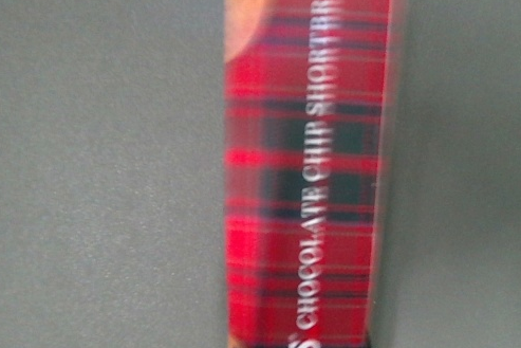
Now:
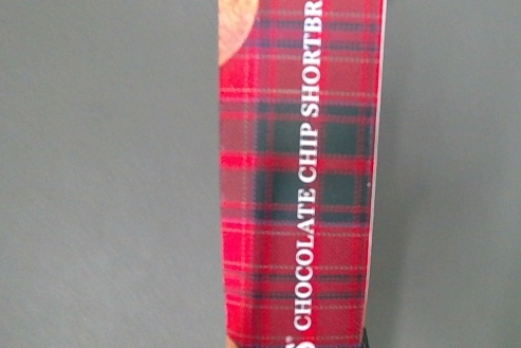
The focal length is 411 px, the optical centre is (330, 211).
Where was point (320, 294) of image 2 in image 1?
moved
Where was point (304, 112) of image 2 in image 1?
moved
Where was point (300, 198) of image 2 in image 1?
moved
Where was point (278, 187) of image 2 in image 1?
moved
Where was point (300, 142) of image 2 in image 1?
moved
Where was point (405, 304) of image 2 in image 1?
[384, 131]
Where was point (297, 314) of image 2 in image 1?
moved
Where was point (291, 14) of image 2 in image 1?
moved
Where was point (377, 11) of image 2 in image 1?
moved
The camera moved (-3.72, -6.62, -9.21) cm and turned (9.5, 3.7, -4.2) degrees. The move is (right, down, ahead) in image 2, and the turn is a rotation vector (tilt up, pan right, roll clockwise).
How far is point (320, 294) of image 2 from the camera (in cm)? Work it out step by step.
Same point in image 1: it moved, so can't triangulate
Depth by eye ≈ 9.7 cm
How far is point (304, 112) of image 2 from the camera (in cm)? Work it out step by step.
Same point in image 1: it moved, so can't triangulate
Depth by eye ≈ 9.1 cm
